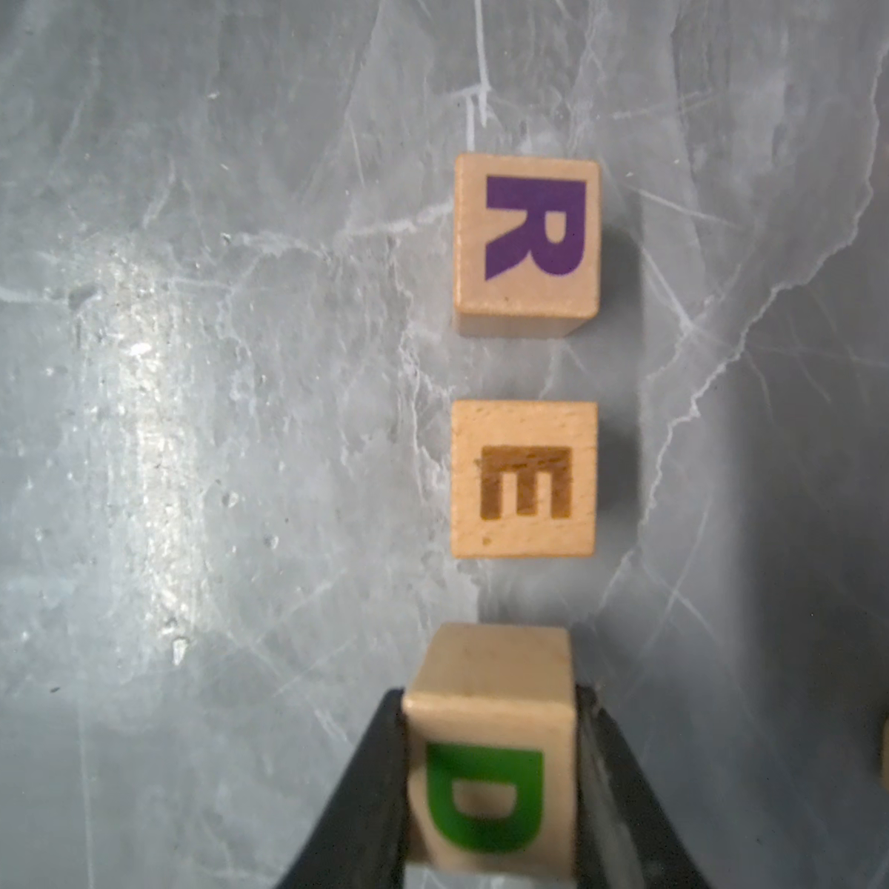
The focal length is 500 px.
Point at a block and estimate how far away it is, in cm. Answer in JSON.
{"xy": [528, 201], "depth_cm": 9.9}
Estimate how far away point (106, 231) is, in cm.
12.0
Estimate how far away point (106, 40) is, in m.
0.119
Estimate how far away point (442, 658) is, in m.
0.093
